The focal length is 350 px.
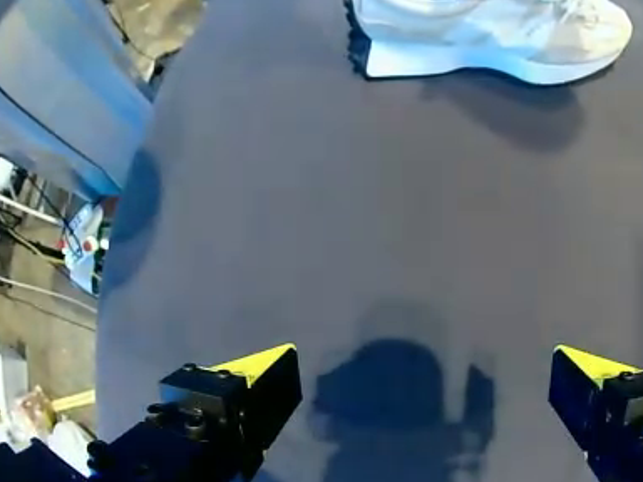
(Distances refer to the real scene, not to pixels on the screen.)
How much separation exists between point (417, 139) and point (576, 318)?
0.194 meters

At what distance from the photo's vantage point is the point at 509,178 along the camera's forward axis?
24.7 cm

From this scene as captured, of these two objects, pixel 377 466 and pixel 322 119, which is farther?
pixel 322 119

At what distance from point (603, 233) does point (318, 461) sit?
0.957 ft

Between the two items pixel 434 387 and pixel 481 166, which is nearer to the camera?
pixel 434 387

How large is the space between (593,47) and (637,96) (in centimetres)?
9.4

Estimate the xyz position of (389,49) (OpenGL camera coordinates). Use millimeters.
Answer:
(50, 167, -271)

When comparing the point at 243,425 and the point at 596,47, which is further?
the point at 596,47

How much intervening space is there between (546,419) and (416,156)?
0.233 meters

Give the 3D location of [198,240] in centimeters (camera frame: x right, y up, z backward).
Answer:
(-11.0, 0.0, -29.8)

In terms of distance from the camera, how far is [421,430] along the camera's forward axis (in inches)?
8.68

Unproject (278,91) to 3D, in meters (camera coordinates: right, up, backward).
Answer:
(-0.048, 0.141, -0.318)

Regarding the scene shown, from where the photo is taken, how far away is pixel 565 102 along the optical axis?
0.250m

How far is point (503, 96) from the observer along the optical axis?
265 millimetres

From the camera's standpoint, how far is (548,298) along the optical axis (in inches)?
8.61

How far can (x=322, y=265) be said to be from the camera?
266mm

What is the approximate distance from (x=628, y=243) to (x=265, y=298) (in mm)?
302

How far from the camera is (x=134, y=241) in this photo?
1.037 ft

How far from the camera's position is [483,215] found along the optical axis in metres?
0.246

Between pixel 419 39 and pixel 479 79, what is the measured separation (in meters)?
0.073

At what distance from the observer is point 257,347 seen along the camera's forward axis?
26.3 centimetres
